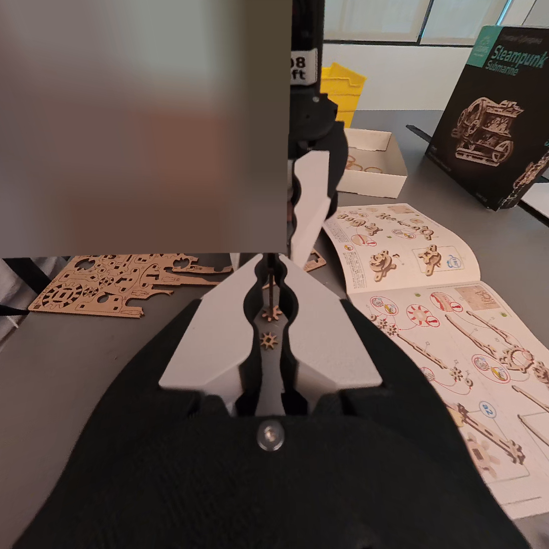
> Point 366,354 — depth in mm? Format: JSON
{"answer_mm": 72}
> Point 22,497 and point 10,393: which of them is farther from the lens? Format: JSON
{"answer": "point 10,393"}
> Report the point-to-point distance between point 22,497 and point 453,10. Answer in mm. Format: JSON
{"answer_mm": 3648}
